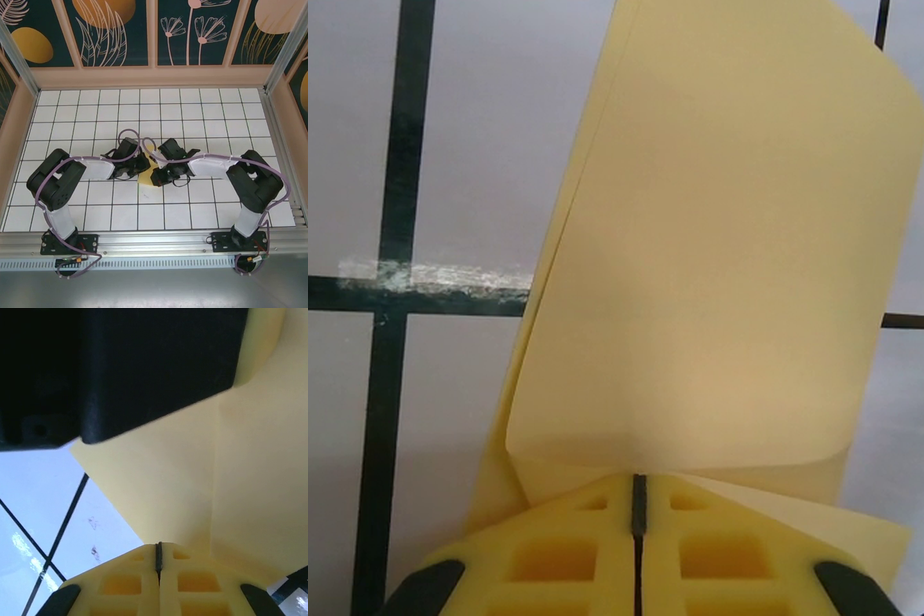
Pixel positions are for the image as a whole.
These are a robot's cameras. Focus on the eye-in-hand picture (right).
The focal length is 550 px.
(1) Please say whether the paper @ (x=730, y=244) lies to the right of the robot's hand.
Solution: yep
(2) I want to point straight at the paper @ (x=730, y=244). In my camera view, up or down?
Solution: up
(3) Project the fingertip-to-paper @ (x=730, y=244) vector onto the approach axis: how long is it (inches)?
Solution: 1
